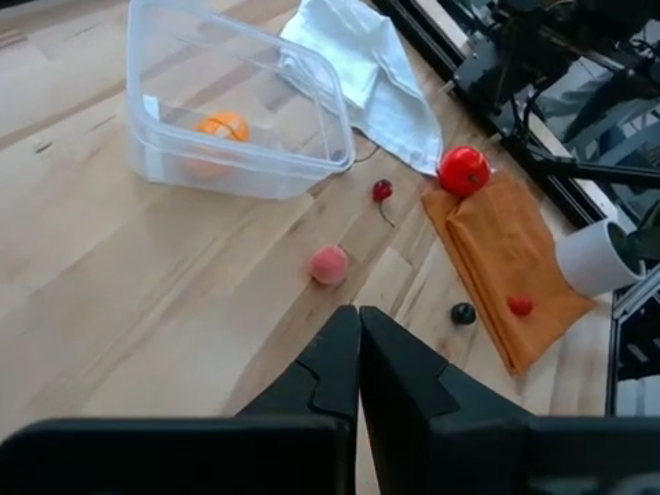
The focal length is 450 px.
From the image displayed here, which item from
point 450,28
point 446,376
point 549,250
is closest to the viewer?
point 446,376

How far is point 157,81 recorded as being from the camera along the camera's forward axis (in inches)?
15.22

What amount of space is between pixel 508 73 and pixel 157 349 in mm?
613

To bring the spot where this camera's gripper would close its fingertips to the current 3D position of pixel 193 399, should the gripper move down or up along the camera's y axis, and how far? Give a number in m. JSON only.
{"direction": "down", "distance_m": 0.083}

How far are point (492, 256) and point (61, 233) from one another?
1.496ft

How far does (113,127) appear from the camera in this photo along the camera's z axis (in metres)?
0.348

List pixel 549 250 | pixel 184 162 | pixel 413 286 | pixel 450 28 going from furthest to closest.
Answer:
pixel 450 28, pixel 549 250, pixel 413 286, pixel 184 162

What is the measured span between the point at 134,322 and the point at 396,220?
0.954ft

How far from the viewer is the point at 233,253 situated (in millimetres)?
360

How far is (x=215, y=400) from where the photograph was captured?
306mm

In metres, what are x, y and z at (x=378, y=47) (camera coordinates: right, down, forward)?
(0.064, -0.262, 0.585)

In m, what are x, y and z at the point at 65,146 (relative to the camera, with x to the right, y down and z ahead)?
(-0.192, -0.073, 0.320)

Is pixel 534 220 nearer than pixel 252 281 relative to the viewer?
No

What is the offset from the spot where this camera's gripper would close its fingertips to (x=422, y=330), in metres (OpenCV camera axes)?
(0.083, 0.063, 0.333)

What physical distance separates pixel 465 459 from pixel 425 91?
0.660 meters

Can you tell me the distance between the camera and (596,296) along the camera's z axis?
680 millimetres

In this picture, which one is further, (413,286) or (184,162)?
(413,286)

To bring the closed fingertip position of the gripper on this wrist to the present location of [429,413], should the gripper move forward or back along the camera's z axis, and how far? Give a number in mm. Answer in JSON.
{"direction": "back", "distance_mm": 50}

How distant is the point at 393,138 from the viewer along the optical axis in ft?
1.793

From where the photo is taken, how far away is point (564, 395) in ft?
1.739

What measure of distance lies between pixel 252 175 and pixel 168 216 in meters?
0.072

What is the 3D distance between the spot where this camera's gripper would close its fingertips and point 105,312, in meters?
0.240

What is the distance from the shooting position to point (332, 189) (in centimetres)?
45.3

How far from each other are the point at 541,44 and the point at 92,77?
0.566 m

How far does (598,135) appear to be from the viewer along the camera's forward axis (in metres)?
2.194

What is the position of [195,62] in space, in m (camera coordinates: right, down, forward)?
(-0.127, -0.175, 0.420)

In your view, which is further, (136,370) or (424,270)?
(424,270)
